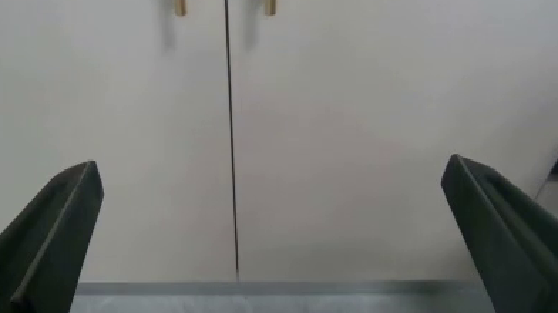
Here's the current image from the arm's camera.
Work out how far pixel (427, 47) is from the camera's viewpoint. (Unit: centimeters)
approx. 45.3 cm
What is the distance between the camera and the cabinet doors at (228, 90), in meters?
approx. 0.461 m
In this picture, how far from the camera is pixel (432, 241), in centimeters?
approx. 64.0 cm
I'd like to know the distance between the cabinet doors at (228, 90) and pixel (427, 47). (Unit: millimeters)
approx. 192 mm
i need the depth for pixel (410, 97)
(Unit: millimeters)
approx. 487 mm
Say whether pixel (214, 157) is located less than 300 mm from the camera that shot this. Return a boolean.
false
